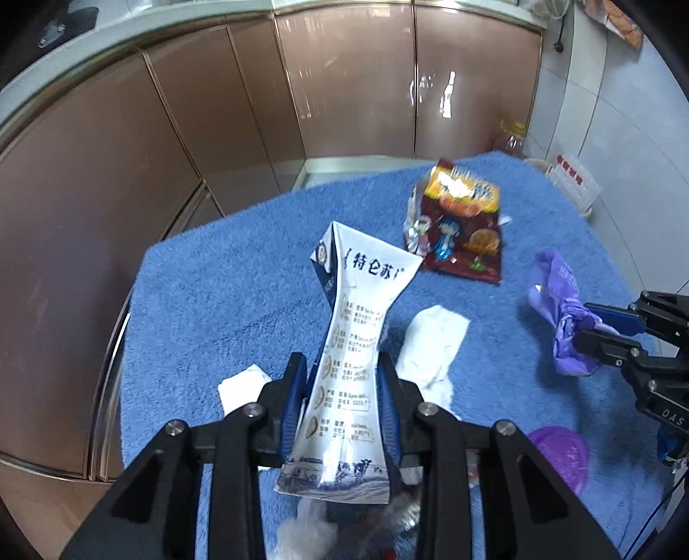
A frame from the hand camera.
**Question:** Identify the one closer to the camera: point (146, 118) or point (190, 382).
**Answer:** point (190, 382)

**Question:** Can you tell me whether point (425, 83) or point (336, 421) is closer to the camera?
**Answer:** point (336, 421)

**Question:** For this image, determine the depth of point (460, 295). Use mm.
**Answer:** 203 millimetres

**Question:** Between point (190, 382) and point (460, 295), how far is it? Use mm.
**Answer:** 238 millimetres

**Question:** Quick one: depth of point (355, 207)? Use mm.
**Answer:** 266 millimetres

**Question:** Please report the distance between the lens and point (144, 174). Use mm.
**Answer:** 296 millimetres

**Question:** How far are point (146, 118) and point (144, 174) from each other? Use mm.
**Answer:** 95 millimetres

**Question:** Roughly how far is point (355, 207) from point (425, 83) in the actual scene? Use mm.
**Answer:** 766 millimetres

